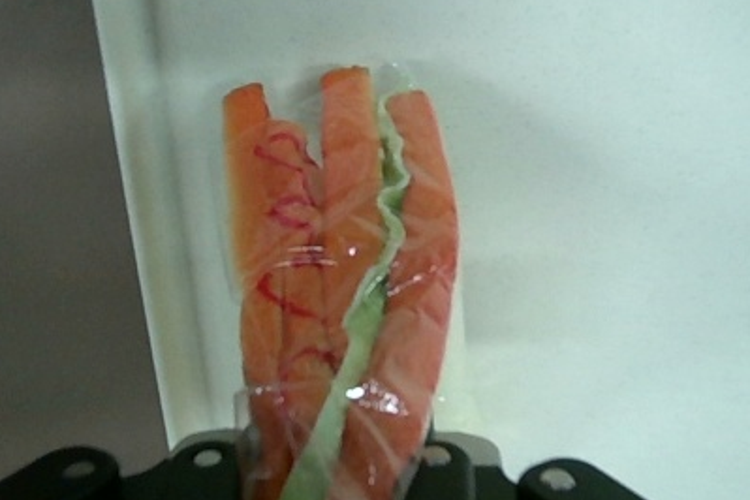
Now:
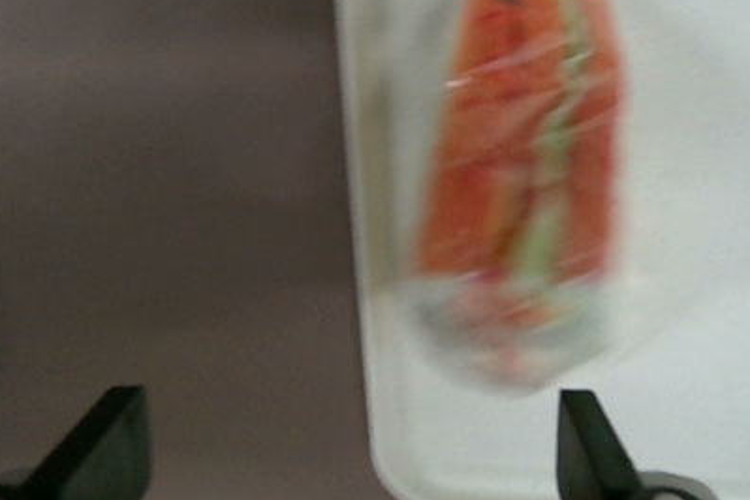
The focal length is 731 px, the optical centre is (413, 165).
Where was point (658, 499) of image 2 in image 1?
on the gripper
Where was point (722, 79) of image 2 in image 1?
[560, 155]
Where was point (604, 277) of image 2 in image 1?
[443, 378]
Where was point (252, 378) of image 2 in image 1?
out of view
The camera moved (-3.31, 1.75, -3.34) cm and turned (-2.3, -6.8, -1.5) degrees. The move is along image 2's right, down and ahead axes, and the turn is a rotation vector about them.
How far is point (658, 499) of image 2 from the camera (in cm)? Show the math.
Same point in image 1: it moves with the camera, so can't triangulate
Depth ≈ 10.6 cm
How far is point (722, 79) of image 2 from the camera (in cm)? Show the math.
Same point in image 1: (560, 155)
Lens distortion: small
With the camera's turn undone = (560, 155) rotated by (2.3, 6.8, 1.5) degrees = (654, 130)
Parallax in x = 654 - 722 = -68 px
Pixels from centre = 654 - 413 = 241 px
Depth = (focal length × move right - pixels from centre × move ahead) / parallax = (731 × (-3.31) - 241 × (-3.34)) / (-68) = (-2419.61 - (-804.94)) / (-68) = -1614.67 / (-68) = 23.7 cm
